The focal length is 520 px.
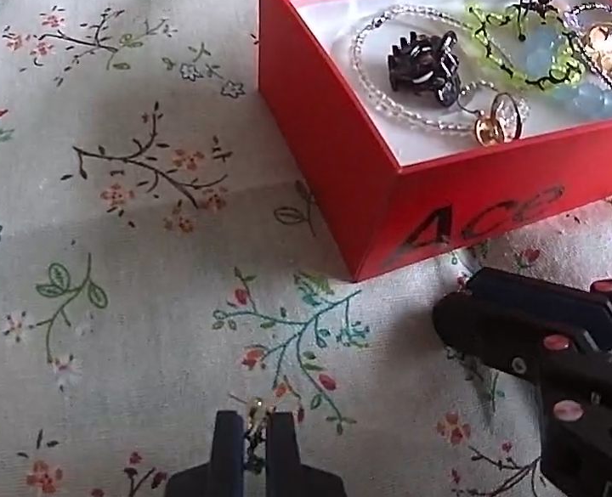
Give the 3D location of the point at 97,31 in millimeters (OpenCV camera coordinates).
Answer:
(-90, -99, 207)

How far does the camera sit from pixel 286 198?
0.174 m

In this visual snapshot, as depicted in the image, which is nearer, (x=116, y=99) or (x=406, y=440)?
(x=406, y=440)

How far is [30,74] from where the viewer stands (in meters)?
0.189

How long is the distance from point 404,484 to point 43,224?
0.134m

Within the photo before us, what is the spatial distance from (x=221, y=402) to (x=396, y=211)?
70 millimetres

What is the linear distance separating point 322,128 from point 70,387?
10.4 cm

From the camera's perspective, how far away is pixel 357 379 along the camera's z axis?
14.8 centimetres

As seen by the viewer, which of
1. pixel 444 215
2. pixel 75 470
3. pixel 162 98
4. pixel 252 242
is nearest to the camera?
pixel 75 470

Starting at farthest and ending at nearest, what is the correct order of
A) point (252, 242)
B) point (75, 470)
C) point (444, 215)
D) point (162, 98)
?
point (162, 98), point (252, 242), point (444, 215), point (75, 470)

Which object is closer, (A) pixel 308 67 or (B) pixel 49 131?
(A) pixel 308 67

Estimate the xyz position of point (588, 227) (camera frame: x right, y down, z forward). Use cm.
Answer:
(11.0, -1.0, 18.2)

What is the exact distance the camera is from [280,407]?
0.461 ft

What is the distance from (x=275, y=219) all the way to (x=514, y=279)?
0.079 meters

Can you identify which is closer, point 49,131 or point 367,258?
point 367,258

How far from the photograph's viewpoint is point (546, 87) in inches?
6.38

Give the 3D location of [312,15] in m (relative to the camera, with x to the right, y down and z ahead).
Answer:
(0.004, -0.079, 0.166)

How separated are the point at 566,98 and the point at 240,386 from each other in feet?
0.482

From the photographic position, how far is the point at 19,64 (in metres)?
0.191

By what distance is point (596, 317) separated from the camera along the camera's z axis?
136 mm

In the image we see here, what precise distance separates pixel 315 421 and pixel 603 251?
127 mm

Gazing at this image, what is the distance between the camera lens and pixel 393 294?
16.4 centimetres

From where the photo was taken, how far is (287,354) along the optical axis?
5.83 inches
